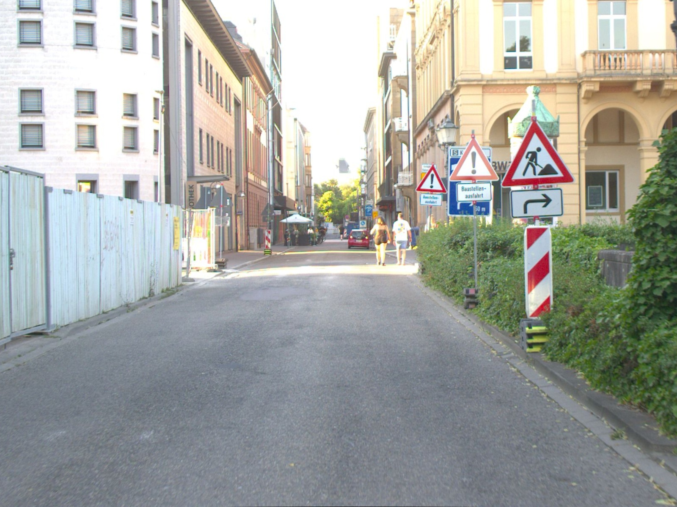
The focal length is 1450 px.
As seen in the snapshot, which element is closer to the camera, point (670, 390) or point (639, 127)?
point (670, 390)

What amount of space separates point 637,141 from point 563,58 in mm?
6460

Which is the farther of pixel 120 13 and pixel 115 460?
pixel 120 13

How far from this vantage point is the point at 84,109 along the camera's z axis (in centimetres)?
5153

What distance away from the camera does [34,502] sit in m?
8.04

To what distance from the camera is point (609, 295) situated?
1502 centimetres

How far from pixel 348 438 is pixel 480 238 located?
53.4ft

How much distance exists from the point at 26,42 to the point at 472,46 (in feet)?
63.0

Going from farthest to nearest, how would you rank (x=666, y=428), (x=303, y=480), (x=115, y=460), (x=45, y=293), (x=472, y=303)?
(x=472, y=303) → (x=45, y=293) → (x=666, y=428) → (x=115, y=460) → (x=303, y=480)

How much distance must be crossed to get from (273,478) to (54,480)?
1.31 meters

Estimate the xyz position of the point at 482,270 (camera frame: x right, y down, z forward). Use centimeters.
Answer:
(249, 29, 2494)

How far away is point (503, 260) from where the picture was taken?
22.4 metres

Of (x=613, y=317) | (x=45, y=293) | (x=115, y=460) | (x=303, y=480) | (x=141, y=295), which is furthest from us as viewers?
(x=141, y=295)

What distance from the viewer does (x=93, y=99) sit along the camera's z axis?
51840 mm

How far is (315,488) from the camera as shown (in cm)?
826

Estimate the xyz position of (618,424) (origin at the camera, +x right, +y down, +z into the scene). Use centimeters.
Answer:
(213, 129, 1100)

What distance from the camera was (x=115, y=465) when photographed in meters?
9.19

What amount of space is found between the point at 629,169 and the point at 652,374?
5376 centimetres

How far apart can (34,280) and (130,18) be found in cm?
3518

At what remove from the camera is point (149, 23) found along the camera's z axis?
176 feet

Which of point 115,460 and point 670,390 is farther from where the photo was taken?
point 670,390

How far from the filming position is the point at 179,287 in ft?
108

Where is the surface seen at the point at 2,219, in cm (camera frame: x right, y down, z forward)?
(-390, -39, 1682)
